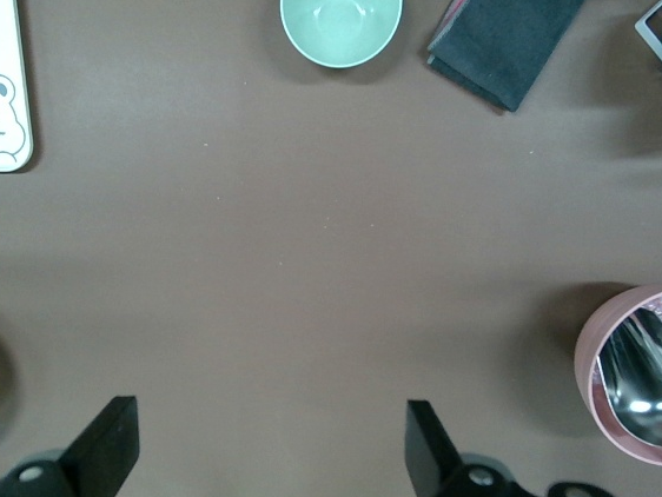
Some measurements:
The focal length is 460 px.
Operator: What's the fingertip-to-target distance if the target is the pink bowl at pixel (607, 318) in millimetres?
Robot: Distance is 444 mm.
